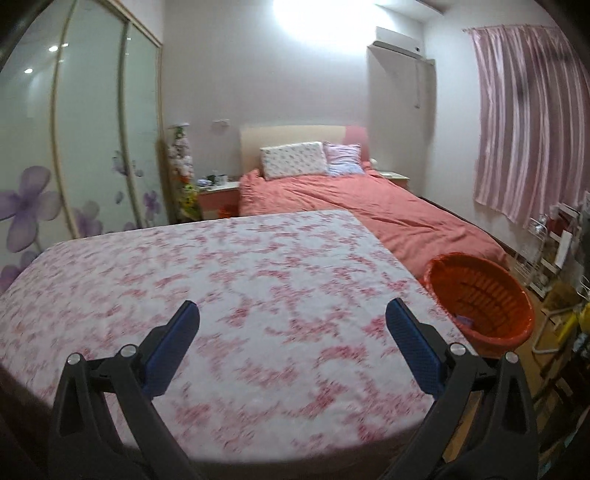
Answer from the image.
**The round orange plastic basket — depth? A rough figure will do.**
Estimated at 0.4 m.

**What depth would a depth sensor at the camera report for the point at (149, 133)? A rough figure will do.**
The camera is 1.7 m from the point at (149, 133).

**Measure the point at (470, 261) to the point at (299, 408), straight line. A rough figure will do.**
Close to 0.5 m.

